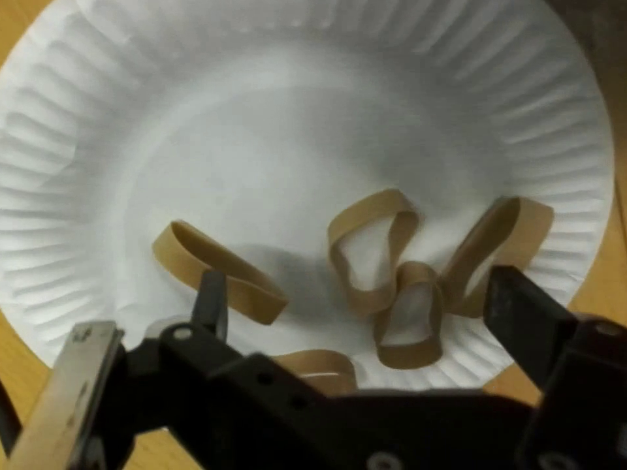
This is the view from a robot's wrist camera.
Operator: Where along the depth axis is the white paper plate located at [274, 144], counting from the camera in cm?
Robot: Estimated at 16.7cm.
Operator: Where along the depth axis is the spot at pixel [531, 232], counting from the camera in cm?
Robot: Estimated at 17.4cm.
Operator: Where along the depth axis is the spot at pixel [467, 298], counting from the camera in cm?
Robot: Estimated at 19.2cm.
